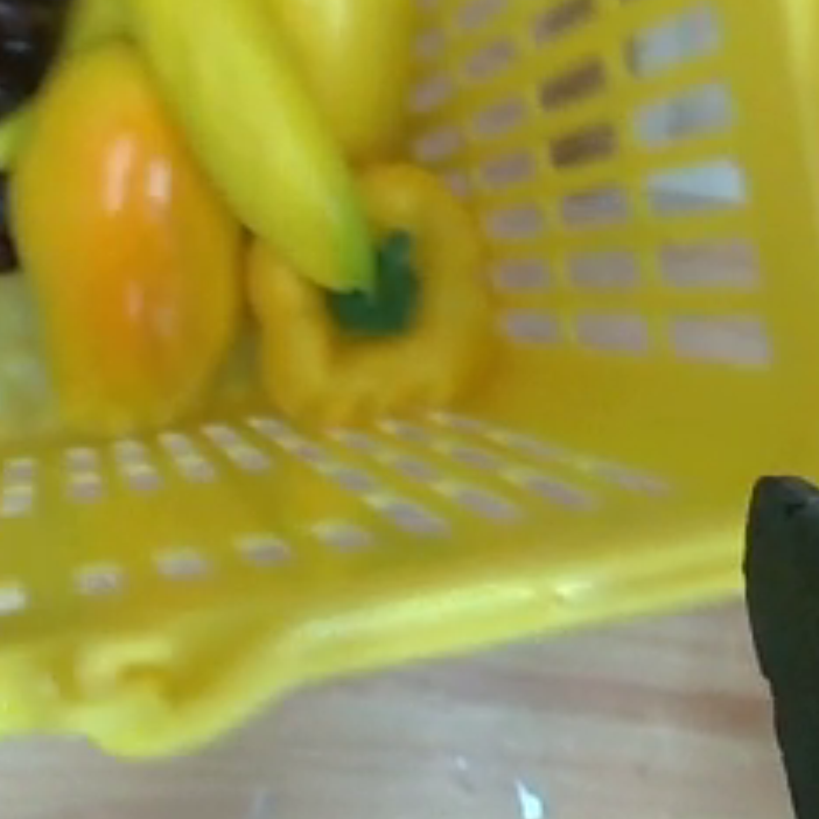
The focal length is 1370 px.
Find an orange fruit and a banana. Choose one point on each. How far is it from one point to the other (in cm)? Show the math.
Orange fruit: at (124, 236), depth ~ 38.3 cm
Banana: at (218, 47), depth ~ 35.9 cm
Difference across the image ~ 5.6 cm
Depth difference = 38.3 - 35.9 = 2.4 cm
Total distance = sqrt(difference across the image**2 + depth difference**2) = sqrt(5.6**2 + 2.4**2) = 6.1 cm
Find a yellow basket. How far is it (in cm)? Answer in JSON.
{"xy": [761, 169], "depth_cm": 25.8}
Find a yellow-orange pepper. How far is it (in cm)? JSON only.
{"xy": [358, 309], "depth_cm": 38.0}
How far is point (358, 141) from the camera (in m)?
0.41
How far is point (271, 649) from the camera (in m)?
0.22
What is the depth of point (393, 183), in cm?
38.5
